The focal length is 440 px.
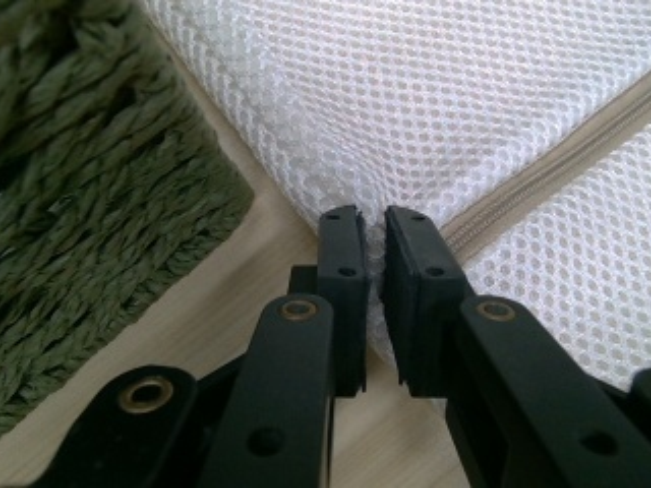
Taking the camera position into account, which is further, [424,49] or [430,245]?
[424,49]

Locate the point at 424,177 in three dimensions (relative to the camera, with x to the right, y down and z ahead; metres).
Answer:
(0.027, -0.018, 0.119)

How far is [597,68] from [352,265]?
10.5 cm

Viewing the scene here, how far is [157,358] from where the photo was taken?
0.125m

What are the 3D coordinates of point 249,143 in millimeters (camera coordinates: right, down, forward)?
(-21, -27, 121)

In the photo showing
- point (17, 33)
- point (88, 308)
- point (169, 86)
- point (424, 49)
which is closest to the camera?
point (17, 33)

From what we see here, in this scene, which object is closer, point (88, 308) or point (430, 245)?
point (430, 245)

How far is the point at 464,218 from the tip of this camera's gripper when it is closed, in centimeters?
2.4

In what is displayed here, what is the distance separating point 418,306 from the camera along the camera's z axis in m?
0.077

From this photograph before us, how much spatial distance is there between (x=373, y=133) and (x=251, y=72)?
1.45 inches

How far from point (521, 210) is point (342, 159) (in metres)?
0.050

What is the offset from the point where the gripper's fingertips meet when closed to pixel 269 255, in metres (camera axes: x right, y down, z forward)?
(-0.030, 0.001, 0.018)

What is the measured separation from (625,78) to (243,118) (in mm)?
111

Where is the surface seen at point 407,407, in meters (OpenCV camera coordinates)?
(0.023, 0.045, 0.121)

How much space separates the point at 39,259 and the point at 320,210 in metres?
0.058

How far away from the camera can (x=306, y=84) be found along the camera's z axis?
0.129 m

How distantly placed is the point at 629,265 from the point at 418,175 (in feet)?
0.197

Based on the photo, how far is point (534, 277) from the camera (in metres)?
0.111

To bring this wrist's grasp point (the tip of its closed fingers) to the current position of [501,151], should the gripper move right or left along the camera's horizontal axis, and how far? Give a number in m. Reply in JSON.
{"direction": "right", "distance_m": 0.034}

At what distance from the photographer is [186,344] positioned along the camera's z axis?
12.6 centimetres

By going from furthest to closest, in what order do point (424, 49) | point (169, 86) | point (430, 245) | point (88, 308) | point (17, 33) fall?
point (424, 49)
point (88, 308)
point (430, 245)
point (169, 86)
point (17, 33)

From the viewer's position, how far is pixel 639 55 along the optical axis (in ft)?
0.426

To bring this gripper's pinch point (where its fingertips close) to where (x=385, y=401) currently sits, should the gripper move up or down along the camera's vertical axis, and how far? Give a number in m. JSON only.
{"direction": "down", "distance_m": 0.042}

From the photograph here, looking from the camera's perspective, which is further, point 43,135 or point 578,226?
point 578,226

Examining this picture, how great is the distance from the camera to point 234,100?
0.121 meters

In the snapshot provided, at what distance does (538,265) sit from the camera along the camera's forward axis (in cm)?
11.2

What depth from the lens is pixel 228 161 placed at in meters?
0.096
